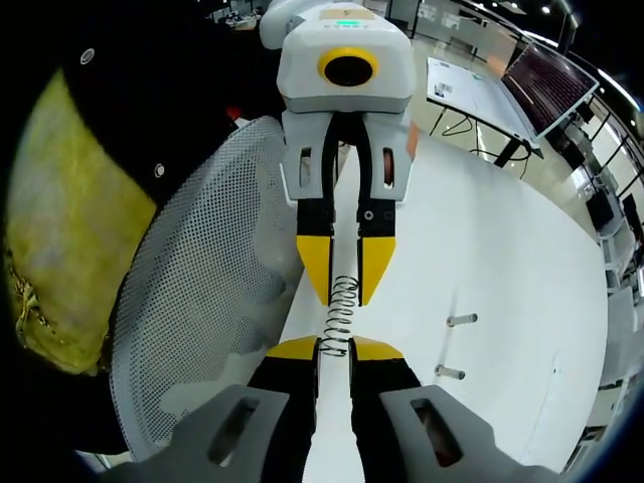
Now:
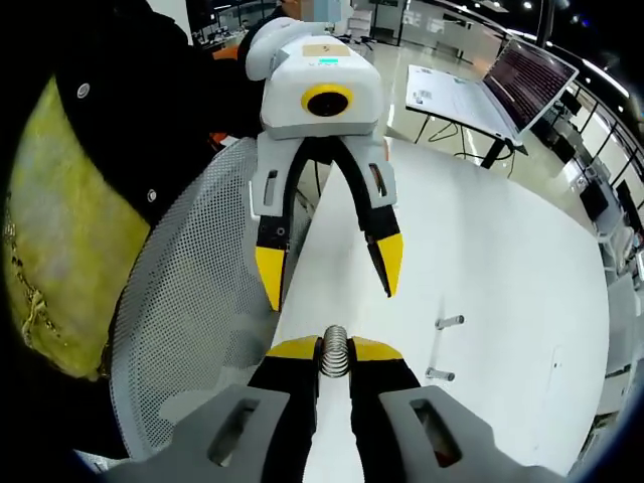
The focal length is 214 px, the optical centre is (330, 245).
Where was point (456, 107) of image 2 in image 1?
[476, 103]
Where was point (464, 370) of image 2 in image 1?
[473, 369]
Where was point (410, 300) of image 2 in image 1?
[420, 295]
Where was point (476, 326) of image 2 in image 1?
[485, 326]
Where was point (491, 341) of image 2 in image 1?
[498, 341]
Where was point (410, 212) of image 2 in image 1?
[425, 205]
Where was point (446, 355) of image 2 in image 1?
[456, 353]
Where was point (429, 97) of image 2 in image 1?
[449, 91]
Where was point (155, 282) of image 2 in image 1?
[161, 267]
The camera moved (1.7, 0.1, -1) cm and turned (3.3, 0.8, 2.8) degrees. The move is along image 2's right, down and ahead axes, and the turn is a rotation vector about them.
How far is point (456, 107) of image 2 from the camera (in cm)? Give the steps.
In image 1: (476, 103)
Lens distortion: too large to triangulate
Estimated depth ≈ 31.2 cm
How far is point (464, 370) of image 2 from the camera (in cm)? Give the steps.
In image 1: (473, 369)
Lens distortion: too large to triangulate
Estimated depth ≈ 23.3 cm
